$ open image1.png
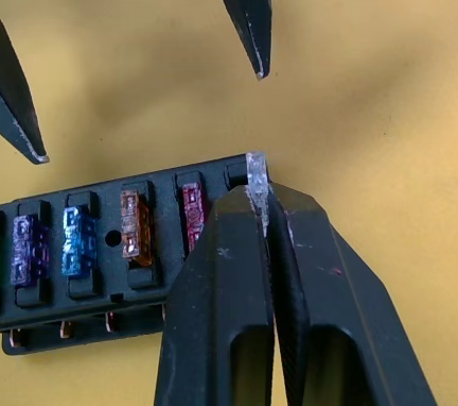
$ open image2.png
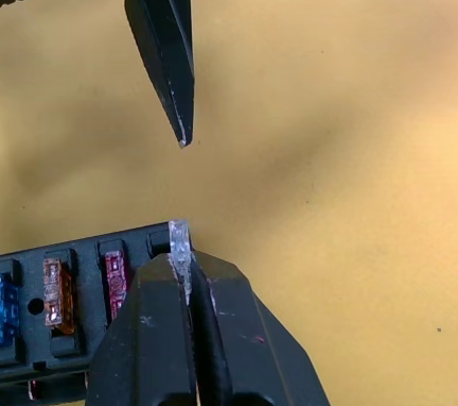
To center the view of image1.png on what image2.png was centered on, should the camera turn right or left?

right

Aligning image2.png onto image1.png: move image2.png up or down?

up

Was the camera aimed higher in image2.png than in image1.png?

yes

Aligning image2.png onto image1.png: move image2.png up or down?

up

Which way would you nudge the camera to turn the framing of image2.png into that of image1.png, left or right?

left

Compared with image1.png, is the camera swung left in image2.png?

no

